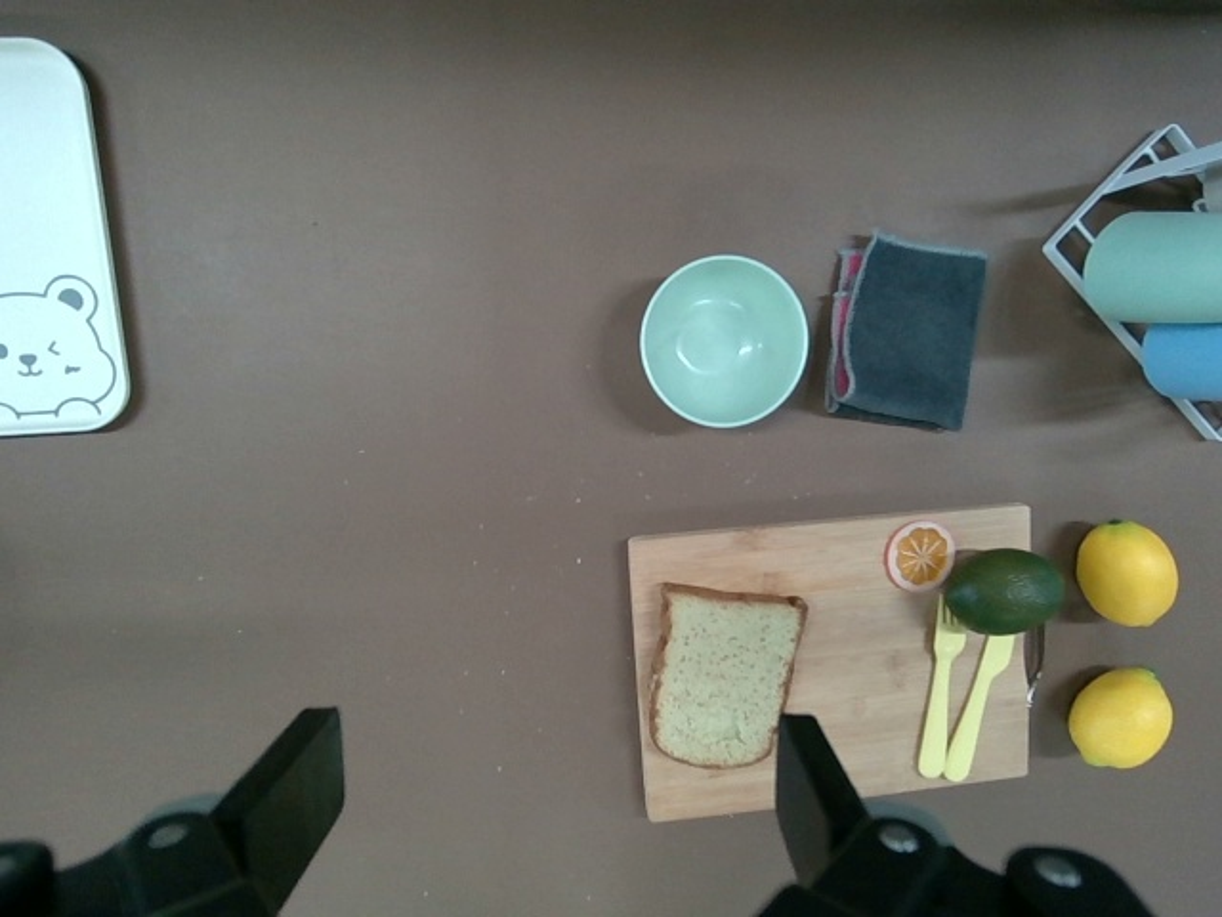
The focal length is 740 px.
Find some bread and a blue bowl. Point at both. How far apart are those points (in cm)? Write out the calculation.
Bread: at (728, 648), depth ≈ 57.0 cm
Blue bowl: at (722, 329), depth ≈ 55.8 cm
Difference in the image plane ≈ 24.4 cm
Depth difference = 57.0 − 55.8 = 1.2 cm
Straight-line distance = √(difference in the image plane² + depth difference²) = √(24.4² + 1.2²) = 24.4 cm
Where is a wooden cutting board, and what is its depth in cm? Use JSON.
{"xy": [863, 667], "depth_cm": 60.0}
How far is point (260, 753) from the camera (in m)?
0.58
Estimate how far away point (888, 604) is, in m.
0.59
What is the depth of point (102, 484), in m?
0.55
